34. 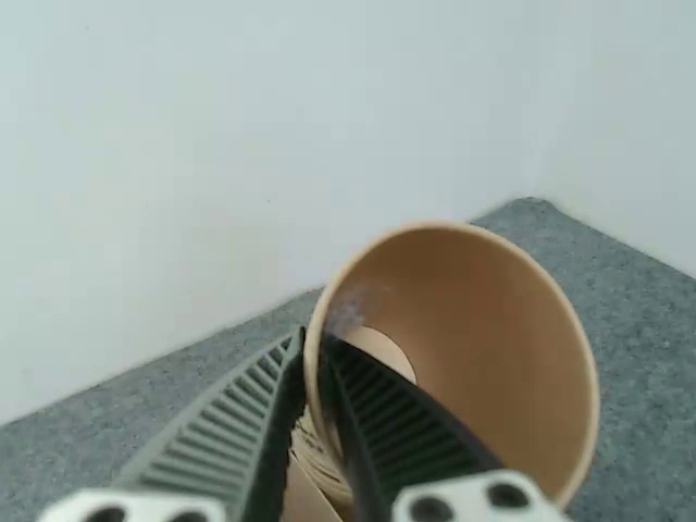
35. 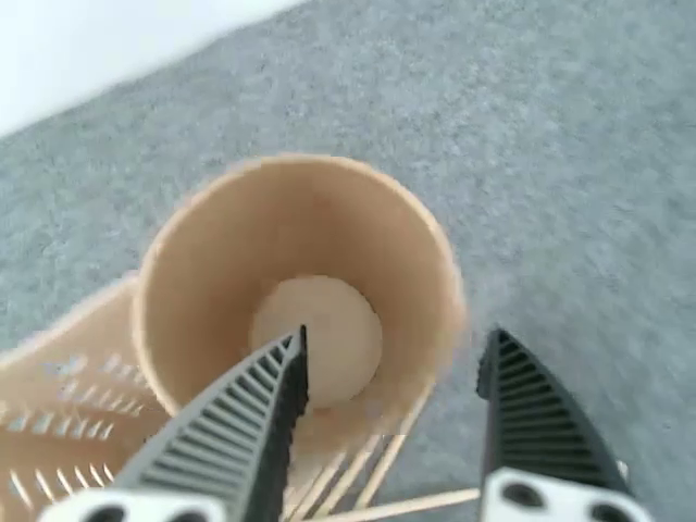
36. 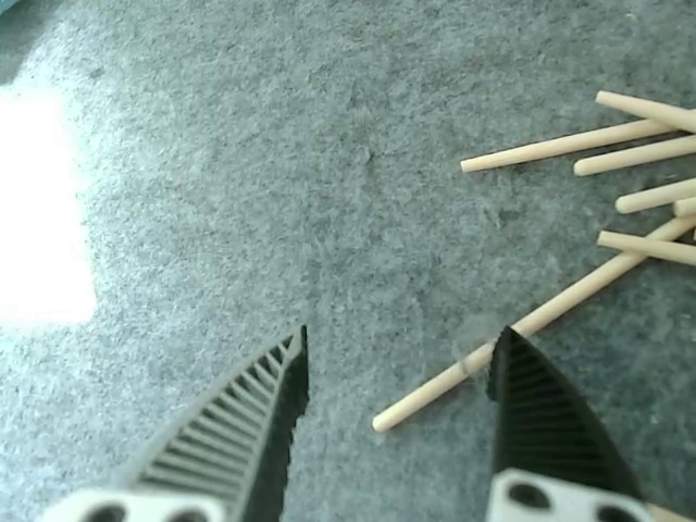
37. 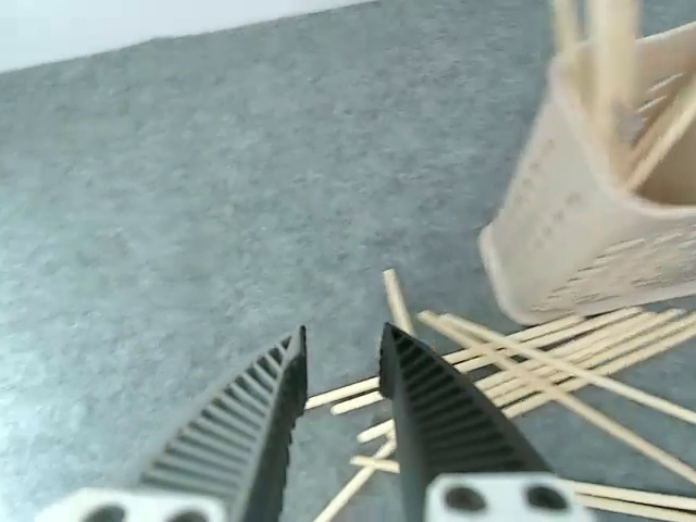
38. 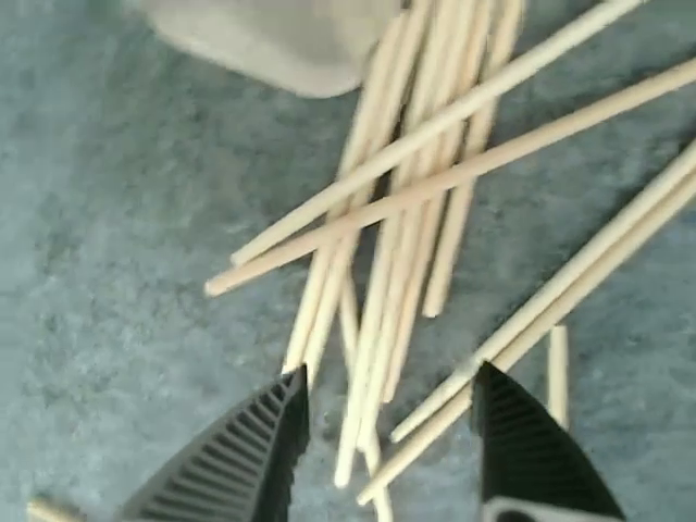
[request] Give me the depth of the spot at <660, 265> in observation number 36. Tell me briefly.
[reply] Depth: 6.1 in.
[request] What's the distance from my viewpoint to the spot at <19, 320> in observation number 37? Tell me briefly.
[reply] Somewhere near 13.0 in.
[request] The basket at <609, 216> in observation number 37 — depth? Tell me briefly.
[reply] Looks like 6.9 in.
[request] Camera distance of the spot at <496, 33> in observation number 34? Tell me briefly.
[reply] The spot at <496, 33> in observation number 34 sits about 21.7 in away.
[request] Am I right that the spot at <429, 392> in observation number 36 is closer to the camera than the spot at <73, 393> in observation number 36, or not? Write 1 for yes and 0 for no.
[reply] 1
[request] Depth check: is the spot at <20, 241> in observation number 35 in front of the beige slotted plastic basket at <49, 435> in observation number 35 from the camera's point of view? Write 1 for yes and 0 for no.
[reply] 0
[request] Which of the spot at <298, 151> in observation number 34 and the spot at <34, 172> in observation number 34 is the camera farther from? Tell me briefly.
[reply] The more distant is the spot at <298, 151> in observation number 34.
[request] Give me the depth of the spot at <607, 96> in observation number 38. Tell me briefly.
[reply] Close to 5.3 in.
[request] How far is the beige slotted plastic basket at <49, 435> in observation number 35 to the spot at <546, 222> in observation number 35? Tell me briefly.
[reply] roughly 12.3 in
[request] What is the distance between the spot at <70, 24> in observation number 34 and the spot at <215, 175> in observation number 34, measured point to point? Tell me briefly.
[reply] About 6.0 in.
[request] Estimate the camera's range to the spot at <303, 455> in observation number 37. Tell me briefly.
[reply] 11.2 in or so.
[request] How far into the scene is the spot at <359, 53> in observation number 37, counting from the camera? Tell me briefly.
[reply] The spot at <359, 53> in observation number 37 sits about 15.5 in away.
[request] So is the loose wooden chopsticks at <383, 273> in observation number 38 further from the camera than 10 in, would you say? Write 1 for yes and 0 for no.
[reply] 0
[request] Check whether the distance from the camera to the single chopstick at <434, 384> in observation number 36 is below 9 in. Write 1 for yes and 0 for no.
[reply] 1
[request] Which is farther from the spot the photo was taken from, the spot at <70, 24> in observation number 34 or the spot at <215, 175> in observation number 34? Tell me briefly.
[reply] The spot at <215, 175> in observation number 34 is further.
